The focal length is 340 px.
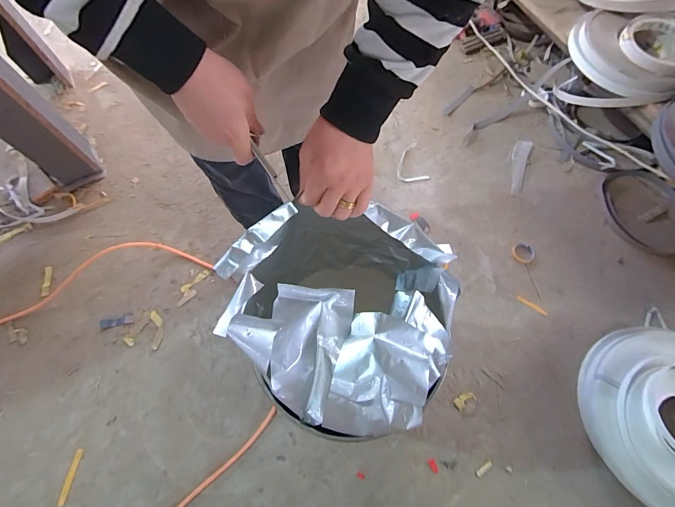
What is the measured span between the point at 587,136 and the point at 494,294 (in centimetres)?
59.2

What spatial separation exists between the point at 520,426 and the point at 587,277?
0.444m

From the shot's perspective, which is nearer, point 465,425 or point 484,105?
point 465,425

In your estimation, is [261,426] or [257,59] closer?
[257,59]

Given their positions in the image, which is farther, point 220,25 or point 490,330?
point 490,330

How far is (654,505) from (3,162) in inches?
73.33

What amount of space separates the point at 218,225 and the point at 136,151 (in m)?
0.398

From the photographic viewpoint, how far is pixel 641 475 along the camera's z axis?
2.298 feet

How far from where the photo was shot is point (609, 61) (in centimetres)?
88.7

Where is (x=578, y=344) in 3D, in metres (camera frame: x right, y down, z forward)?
(0.617, 0.231, 0.863)

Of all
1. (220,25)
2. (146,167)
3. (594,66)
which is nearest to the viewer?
(220,25)

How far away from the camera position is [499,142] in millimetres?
1057

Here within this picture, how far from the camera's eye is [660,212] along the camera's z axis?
3.170ft

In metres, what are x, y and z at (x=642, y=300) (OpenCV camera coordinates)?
(0.812, 0.126, 0.900)

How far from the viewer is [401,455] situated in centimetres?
77.2

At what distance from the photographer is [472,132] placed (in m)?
1.078

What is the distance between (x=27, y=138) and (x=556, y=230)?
4.706 ft

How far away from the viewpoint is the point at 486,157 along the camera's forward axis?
39.83 inches

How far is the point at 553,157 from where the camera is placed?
103.9 centimetres

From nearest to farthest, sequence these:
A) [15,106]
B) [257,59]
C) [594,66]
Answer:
[257,59] → [15,106] → [594,66]

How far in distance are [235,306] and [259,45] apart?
294mm

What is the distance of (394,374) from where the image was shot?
37.6 centimetres

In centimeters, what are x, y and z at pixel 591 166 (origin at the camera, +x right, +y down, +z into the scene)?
(76.1, -26.1, 101.3)
